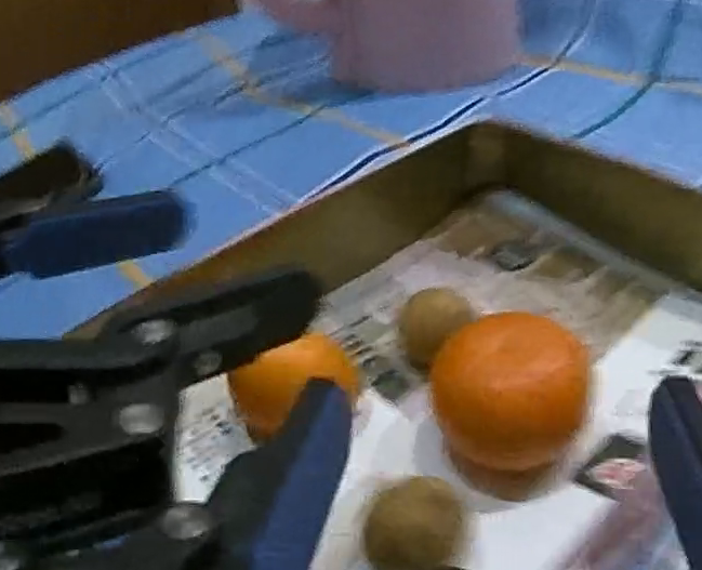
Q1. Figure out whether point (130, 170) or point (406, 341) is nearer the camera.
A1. Point (406, 341).

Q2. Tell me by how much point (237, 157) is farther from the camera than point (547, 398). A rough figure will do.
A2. Around 0.20 metres.

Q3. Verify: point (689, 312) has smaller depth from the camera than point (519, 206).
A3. Yes.

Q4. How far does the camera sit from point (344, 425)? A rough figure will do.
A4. Around 0.12 metres.

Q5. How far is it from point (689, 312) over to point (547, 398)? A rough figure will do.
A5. Around 0.09 metres.

